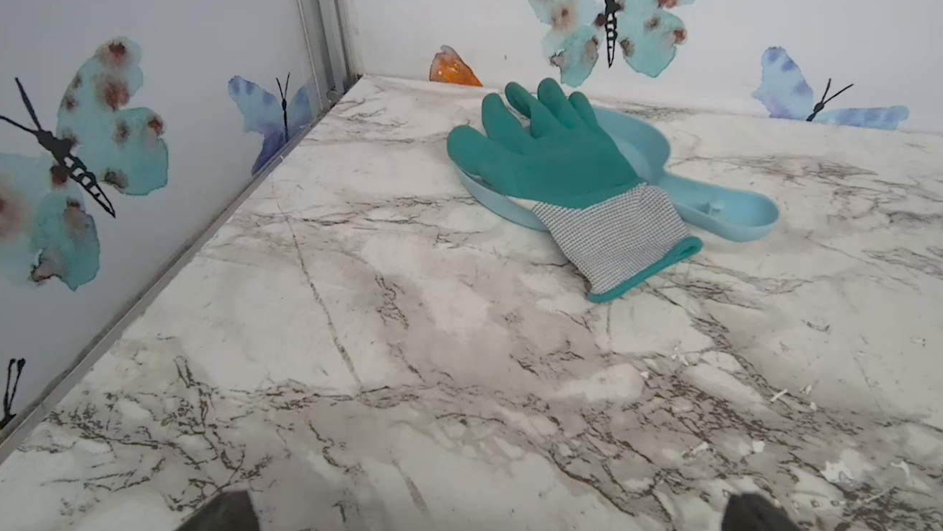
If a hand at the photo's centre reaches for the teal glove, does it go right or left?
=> right
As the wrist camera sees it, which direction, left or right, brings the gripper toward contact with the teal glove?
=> right
